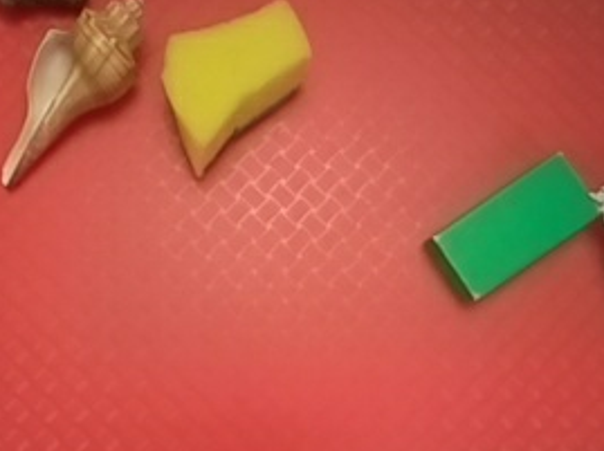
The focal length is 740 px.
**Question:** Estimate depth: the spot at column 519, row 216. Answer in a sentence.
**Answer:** The distance from the camera to the spot at column 519, row 216 is 30.0 cm.

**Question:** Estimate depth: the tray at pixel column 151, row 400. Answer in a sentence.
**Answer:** The distance from the camera to the tray at pixel column 151, row 400 is 28.4 cm.

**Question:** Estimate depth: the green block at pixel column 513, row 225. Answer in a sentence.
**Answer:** The distance from the camera to the green block at pixel column 513, row 225 is 29.9 cm.

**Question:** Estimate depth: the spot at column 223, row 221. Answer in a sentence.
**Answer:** The distance from the camera to the spot at column 223, row 221 is 30.2 cm.

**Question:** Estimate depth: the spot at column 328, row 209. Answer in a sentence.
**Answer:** The distance from the camera to the spot at column 328, row 209 is 30.5 cm.

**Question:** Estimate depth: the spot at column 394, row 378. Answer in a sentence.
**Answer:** The distance from the camera to the spot at column 394, row 378 is 29.1 cm.

